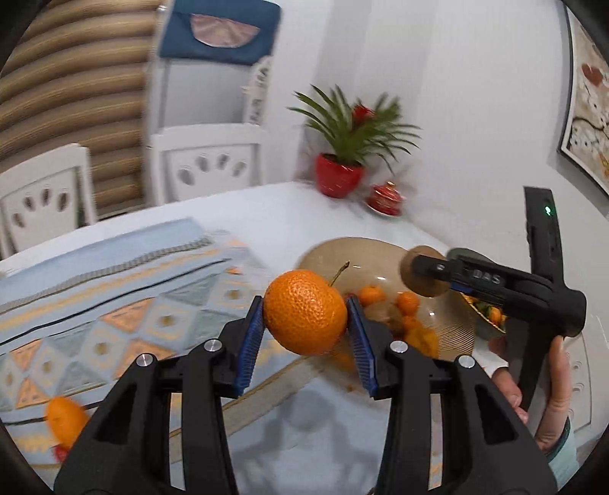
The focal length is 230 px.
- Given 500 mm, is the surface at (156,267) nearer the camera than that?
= Yes
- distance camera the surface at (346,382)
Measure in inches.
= 9.1
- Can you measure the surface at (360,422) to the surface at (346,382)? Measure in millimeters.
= 52
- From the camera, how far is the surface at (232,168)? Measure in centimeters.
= 67.6
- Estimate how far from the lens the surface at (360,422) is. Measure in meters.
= 0.192
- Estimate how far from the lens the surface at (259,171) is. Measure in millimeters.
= 745
